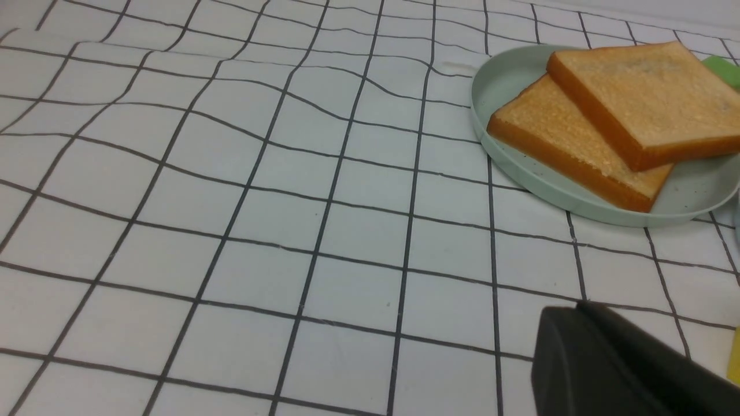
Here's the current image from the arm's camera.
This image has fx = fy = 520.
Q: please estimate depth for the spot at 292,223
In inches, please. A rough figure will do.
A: 11
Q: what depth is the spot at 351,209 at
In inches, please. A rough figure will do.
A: 11
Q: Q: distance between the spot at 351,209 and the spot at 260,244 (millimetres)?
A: 55
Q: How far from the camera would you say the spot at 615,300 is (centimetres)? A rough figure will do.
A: 27
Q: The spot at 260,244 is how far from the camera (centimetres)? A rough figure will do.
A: 27
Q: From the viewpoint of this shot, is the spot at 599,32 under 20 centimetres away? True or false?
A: false
